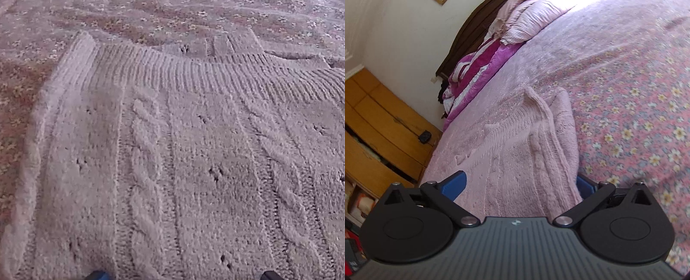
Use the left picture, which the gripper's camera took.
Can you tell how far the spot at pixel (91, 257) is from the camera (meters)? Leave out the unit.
0.160

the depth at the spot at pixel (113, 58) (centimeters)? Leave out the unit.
29.2

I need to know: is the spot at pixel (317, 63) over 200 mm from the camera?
Yes

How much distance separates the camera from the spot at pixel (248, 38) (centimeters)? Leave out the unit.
33.5

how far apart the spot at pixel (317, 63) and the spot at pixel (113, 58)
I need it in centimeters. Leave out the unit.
18.3

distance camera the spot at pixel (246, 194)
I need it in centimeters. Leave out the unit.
18.4

